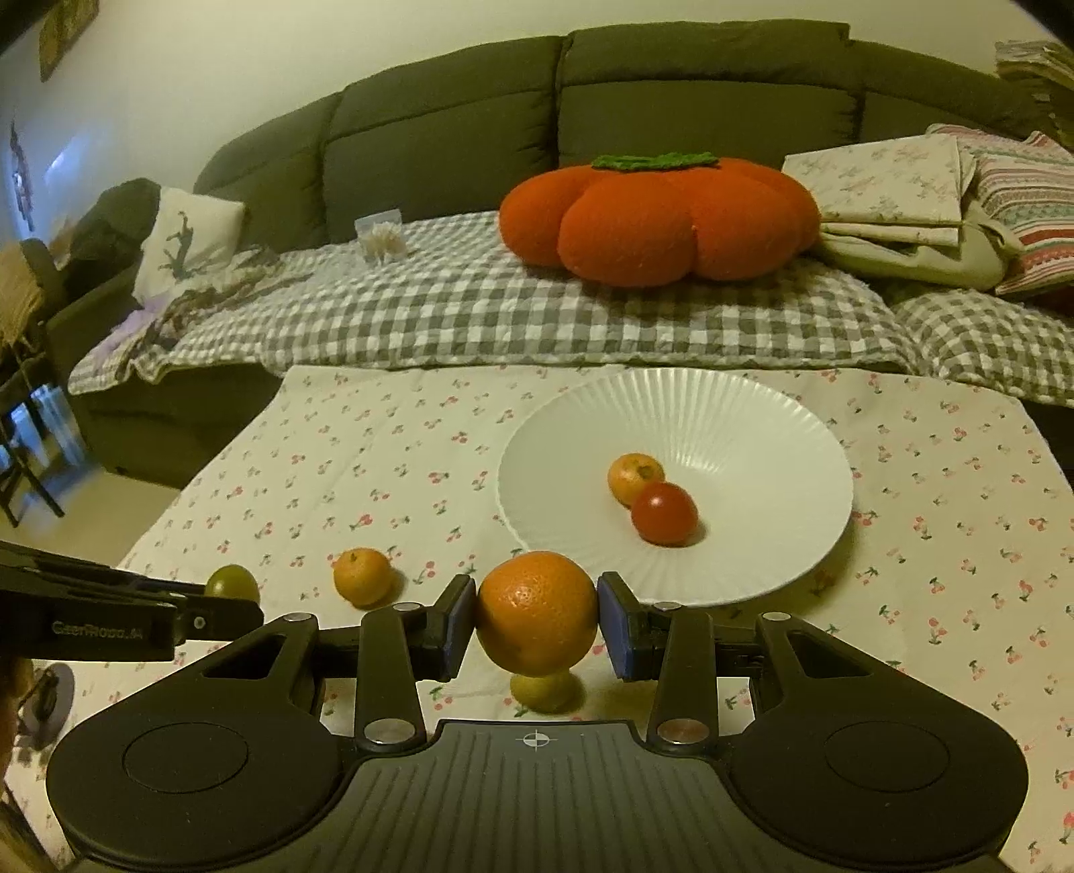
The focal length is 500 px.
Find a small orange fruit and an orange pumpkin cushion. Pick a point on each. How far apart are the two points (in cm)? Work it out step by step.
Small orange fruit: at (634, 477), depth ≈ 29.6 cm
Orange pumpkin cushion: at (658, 217), depth ≈ 39.9 cm
Gap across the image ≈ 23.3 cm
Depth gap = 39.9 - 29.6 = 10.3 cm
Distance = √(gap across the image² + depth gap²) = √(23.3² + 10.3²) = 25.5 cm
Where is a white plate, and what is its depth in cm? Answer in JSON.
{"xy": [752, 416], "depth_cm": 32.5}
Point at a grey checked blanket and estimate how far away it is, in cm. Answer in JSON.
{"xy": [469, 301], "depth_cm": 50.2}
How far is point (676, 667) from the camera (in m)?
0.073
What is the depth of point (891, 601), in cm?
22.2
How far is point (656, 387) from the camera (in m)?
0.361
